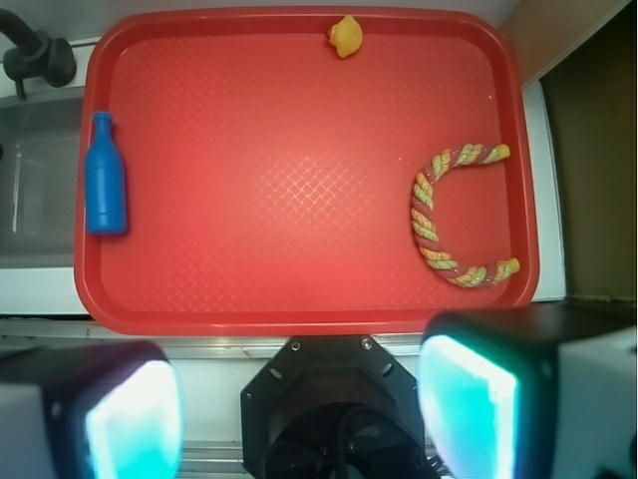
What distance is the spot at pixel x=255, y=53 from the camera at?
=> 311 mm
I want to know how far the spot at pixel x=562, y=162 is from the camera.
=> 307 mm
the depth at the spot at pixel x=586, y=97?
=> 270 mm
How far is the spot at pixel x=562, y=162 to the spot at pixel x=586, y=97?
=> 64 mm
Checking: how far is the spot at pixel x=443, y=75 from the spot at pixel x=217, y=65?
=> 218 mm
